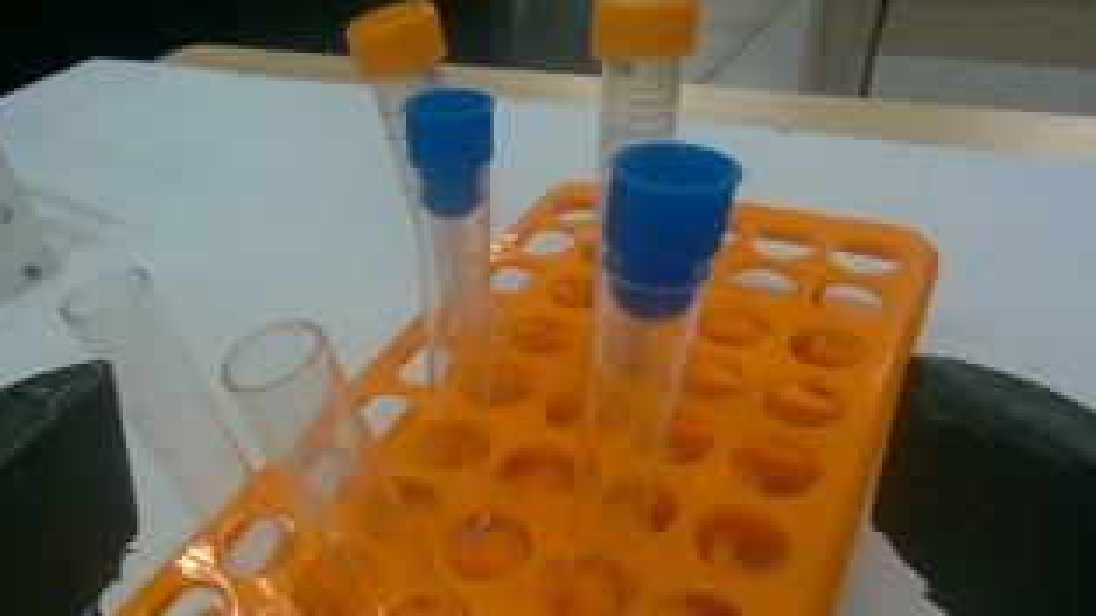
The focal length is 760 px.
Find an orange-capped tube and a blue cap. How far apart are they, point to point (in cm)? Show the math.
Orange-capped tube: at (393, 33), depth ~ 16.3 cm
Blue cap: at (449, 120), depth ~ 13.0 cm
Gap in the image plane ~ 3.3 cm
Depth gap = 16.3 - 13.0 = 3.3 cm
Distance = sqrt(gap in the image plane**2 + depth gap**2) = sqrt(3.3**2 + 3.3**2) = 4.7 cm
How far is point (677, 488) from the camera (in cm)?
16.1
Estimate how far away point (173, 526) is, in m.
0.241
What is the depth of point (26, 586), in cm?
7.1
